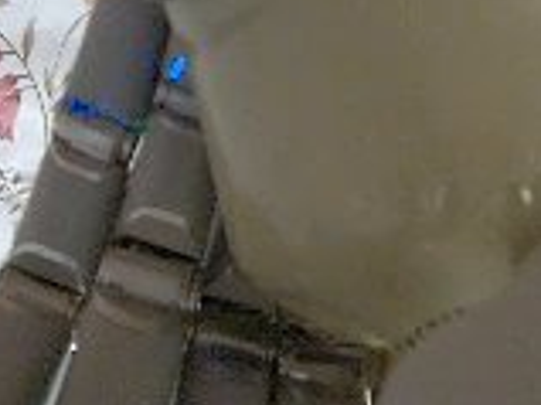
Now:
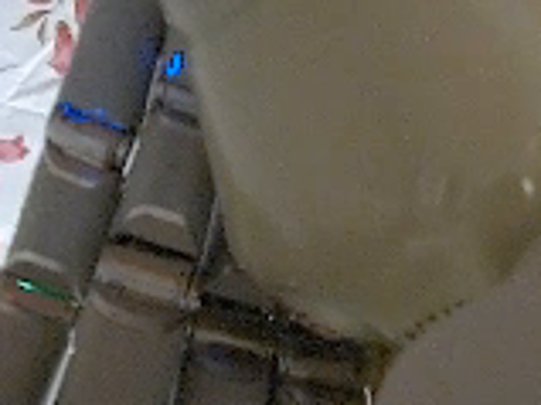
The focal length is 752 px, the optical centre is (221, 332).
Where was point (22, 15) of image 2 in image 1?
out of view
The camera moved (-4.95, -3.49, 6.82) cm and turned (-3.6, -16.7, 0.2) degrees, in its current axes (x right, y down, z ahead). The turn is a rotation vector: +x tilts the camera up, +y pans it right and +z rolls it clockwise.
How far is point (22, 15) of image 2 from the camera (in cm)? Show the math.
Same point in image 1: out of view, so can't triangulate
Estimated depth ≈ 36.2 cm
